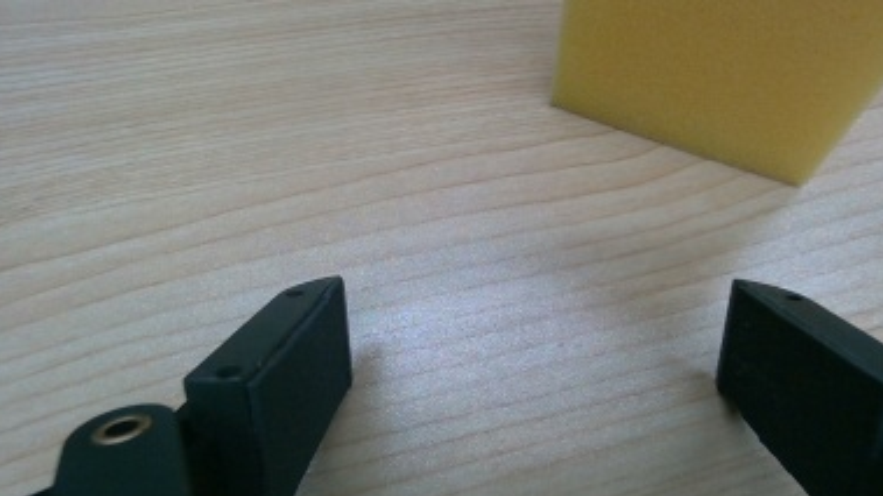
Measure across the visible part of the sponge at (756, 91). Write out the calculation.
Actual span: about 7.0 cm
Opposite edges: (555, 91), (874, 91)
Apparent span = 874 - 555 = 319 px
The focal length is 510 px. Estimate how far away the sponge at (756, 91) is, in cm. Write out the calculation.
Distance = focal length * actual span / apparent span = 510 * 7.0 / 319 = 11.2 cm
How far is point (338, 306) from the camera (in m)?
0.086
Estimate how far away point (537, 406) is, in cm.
10.2
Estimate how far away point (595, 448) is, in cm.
9.8
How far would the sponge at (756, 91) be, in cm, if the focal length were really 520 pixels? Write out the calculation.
Distance = focal length * actual span / apparent span = 520 * 7.0 / 319 = 11.4 cm
